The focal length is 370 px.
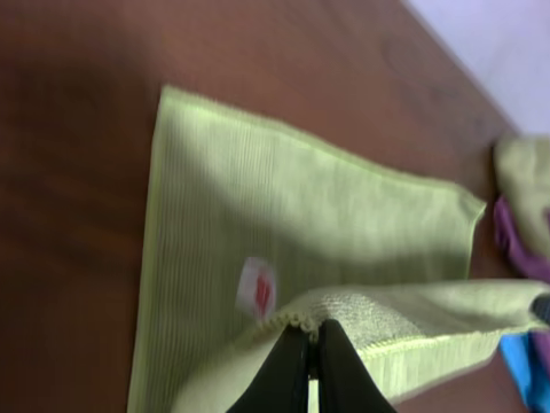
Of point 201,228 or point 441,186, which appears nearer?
point 201,228

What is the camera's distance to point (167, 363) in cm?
16.6

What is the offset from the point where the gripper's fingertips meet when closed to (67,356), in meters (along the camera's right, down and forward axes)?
(-0.085, 0.021, 0.049)

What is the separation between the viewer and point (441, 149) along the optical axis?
1.338 feet

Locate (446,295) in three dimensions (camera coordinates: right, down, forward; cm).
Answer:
(11.6, 6.0, 24.1)

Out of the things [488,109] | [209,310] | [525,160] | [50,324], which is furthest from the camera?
[488,109]

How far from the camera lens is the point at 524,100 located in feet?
1.912

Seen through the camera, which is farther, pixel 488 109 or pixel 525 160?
pixel 488 109

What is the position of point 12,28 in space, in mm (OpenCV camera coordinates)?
(-103, -70, 156)

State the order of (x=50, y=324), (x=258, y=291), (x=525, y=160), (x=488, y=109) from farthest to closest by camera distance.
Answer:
(x=488, y=109) > (x=525, y=160) > (x=258, y=291) > (x=50, y=324)

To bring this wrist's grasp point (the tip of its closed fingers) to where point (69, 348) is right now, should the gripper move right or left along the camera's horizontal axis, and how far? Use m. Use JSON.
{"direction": "left", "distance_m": 0.084}

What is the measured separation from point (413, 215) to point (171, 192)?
23.0 centimetres

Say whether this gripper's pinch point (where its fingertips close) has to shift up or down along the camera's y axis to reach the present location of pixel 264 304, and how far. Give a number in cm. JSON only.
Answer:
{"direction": "down", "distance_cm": 2.0}

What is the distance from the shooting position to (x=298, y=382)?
0.212 feet

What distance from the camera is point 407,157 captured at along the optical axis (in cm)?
34.9

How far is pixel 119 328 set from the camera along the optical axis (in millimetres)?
157

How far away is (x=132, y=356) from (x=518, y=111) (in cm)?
70.3

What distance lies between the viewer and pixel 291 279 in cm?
22.2

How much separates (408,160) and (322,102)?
122 mm

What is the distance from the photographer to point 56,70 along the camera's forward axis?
16.3 centimetres

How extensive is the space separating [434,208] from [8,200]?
33.5 cm

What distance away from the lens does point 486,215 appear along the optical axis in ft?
1.505

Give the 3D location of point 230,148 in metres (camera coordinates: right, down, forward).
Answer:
(-0.024, -0.033, 0.213)

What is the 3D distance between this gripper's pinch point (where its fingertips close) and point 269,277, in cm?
11.8

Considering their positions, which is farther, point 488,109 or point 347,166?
point 488,109

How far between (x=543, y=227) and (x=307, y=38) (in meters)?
0.437

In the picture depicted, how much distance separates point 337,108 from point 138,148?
16.6cm
